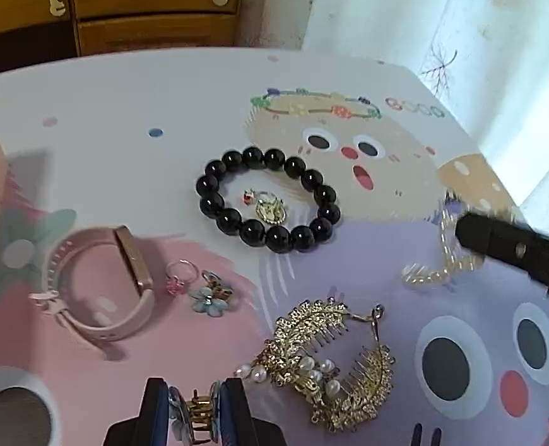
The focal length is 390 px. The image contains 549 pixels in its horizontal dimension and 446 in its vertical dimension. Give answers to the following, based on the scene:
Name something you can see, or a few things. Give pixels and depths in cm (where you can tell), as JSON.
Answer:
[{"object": "pink ring", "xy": [177, 276]}, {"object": "gold hair comb", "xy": [327, 363], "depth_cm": 19.6}, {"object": "black bead bracelet", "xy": [267, 197]}, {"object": "cartoon-print mat", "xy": [125, 131], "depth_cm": 27.8}, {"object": "pink watch", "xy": [98, 288], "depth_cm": 19.4}, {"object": "small blue flower hair clip", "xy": [189, 413], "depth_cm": 11.9}]

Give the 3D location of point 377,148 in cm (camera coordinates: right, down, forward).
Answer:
(9.2, -6.7, 33.1)

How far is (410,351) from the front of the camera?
216mm

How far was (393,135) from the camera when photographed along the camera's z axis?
35.2 cm

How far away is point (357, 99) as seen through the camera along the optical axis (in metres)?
0.379

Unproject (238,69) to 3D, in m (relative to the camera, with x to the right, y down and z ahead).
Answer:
(-0.029, -0.154, 0.366)

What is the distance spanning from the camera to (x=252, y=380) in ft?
0.601

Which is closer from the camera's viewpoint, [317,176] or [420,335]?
[420,335]

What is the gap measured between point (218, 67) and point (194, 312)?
259mm

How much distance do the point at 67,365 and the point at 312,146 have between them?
237 mm

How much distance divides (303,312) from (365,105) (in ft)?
0.816

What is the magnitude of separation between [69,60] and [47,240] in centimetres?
23.4

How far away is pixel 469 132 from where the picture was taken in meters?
0.405

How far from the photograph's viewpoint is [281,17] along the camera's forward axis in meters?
0.635

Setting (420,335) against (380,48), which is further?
(380,48)

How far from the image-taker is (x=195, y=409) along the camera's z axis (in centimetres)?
11.9

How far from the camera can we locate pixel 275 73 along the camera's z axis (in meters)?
0.375

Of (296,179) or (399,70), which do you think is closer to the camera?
(296,179)
